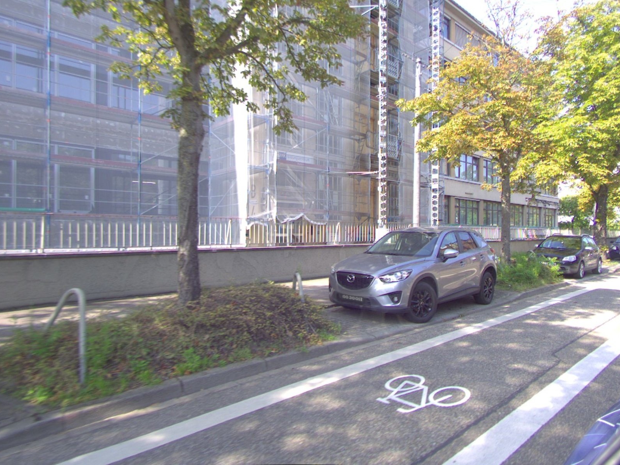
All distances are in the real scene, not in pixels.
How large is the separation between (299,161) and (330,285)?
10.3 metres

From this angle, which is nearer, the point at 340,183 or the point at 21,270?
the point at 21,270

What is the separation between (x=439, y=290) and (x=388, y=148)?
49.2 ft

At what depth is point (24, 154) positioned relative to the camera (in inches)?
513

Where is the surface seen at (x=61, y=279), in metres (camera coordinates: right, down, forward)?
(-4.76, 0.88, 7.26)

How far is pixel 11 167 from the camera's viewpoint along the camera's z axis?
13544 mm

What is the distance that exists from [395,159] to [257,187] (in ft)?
34.9

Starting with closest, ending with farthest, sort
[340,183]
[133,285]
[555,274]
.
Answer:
[133,285] → [555,274] → [340,183]

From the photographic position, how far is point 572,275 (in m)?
13.9

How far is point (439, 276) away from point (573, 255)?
9.46 meters

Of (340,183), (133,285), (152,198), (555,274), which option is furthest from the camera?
(340,183)

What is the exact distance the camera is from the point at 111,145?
47.9 feet

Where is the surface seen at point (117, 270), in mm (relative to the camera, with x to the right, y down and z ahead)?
(-3985, 751, 7900)

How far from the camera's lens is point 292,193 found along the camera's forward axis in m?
18.3

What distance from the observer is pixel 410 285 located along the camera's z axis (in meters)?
6.35

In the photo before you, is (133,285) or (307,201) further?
(307,201)

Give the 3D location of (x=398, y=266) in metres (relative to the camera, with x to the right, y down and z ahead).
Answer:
(1.48, 0.55, 6.50)

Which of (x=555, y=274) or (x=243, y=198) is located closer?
(x=555, y=274)

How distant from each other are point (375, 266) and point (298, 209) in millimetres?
10628

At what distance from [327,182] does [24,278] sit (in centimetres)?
1311

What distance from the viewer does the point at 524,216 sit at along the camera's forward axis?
1843 inches

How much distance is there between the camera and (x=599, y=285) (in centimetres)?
1103

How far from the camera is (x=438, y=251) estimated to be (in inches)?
320
